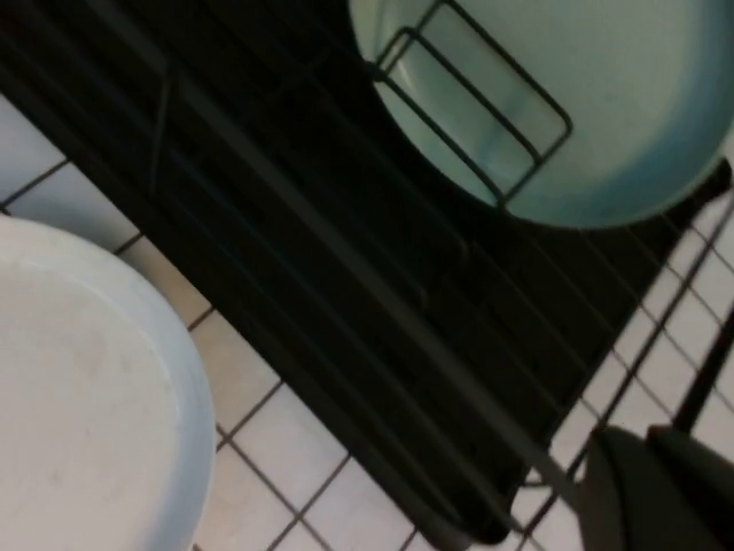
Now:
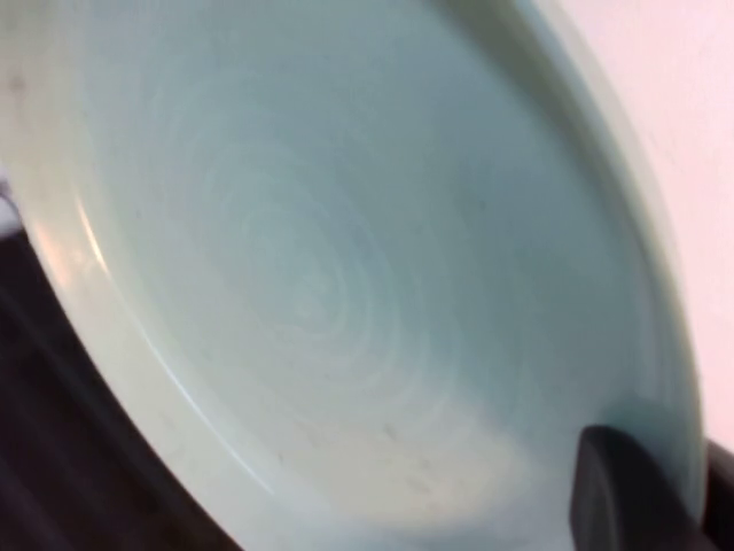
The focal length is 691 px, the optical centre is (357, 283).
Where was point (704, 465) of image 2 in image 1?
on the gripper
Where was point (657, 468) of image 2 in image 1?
on the gripper
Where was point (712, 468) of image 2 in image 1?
on the gripper
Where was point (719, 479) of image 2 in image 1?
on the gripper
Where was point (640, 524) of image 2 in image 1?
on the gripper
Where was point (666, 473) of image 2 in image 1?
on the gripper
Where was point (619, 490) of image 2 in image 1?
on the gripper
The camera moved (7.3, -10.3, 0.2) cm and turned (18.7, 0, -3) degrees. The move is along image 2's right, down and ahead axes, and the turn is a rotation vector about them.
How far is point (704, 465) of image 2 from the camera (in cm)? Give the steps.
Same point in image 1: it moves with the camera, so can't triangulate
Depth by eye ≈ 9.8 cm
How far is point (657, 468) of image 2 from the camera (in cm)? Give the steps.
Same point in image 1: it moves with the camera, so can't triangulate
Depth by eye ≈ 9.7 cm
